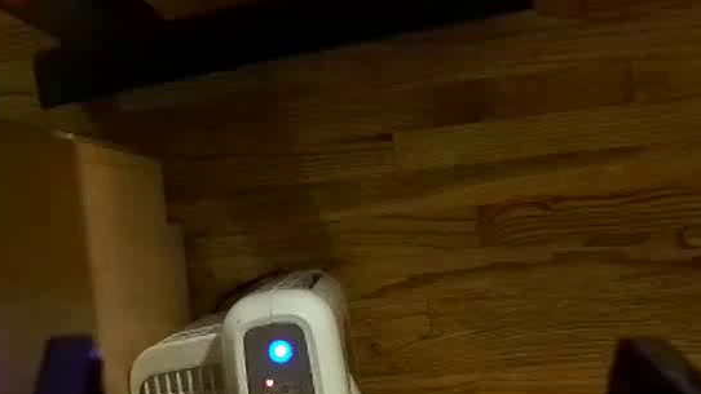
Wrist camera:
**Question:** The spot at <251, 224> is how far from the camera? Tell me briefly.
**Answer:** About 4.3ft.

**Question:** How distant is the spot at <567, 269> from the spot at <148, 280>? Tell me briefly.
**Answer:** Looks like 1.8ft.

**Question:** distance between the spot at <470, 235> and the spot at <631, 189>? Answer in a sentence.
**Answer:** The distance is about 0.7ft.

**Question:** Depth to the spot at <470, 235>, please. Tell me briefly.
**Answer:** Looks like 4.3ft.

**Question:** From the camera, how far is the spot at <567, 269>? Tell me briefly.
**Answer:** 4.3ft.

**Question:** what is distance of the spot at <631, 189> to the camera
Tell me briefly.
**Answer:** About 4.3ft.

